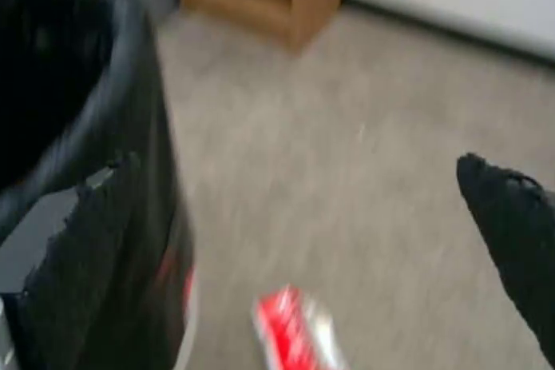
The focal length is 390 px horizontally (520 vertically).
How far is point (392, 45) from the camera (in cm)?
111.6
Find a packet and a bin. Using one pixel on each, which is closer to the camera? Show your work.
Packet: pixel (300, 350), depth ≈ 51.6 cm
Bin: pixel (4, 79), depth ≈ 33.2 cm
Depths: 33.2 < 51.6
Closer to the camera: bin
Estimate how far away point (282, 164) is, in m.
0.780
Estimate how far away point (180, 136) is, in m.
0.823
